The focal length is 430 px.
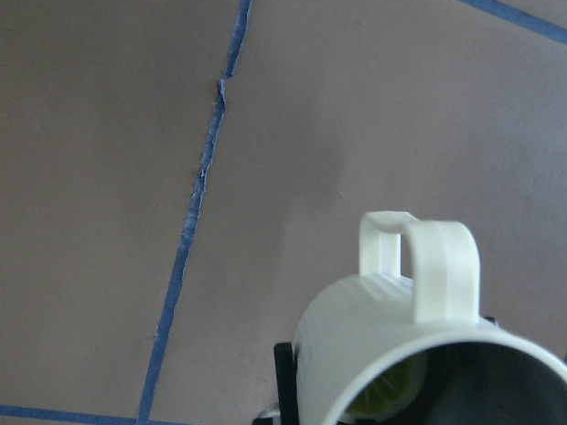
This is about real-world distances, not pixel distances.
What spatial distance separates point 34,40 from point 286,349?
24.9 centimetres

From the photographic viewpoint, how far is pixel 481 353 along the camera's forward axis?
0.16m

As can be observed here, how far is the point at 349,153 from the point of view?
0.33 metres

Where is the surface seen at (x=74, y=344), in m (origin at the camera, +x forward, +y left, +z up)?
(0.329, 0.162, -0.102)

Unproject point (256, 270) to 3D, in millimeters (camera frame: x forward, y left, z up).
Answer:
(339, 21, -47)

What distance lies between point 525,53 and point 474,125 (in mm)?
65

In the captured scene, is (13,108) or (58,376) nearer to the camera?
(13,108)

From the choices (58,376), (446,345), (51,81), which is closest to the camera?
(446,345)

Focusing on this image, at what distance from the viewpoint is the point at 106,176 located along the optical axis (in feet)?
0.98

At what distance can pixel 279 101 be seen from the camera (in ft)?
1.00

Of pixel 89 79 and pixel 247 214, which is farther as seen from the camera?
pixel 247 214

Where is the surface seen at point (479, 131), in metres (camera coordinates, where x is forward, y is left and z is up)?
(0.338, -0.156, 0.065)

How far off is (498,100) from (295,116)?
0.533ft

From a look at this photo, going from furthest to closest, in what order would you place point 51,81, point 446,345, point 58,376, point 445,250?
1. point 58,376
2. point 51,81
3. point 446,345
4. point 445,250

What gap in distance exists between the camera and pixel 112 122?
29.0cm

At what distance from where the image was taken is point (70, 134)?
288 millimetres

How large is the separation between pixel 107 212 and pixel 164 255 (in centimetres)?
5.1

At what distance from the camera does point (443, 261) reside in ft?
0.44

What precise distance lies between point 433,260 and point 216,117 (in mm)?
208

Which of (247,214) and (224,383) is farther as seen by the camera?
(224,383)

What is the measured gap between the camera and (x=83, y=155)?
29.3cm

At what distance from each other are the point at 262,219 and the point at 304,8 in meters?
0.15

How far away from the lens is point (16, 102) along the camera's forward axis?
0.28 meters
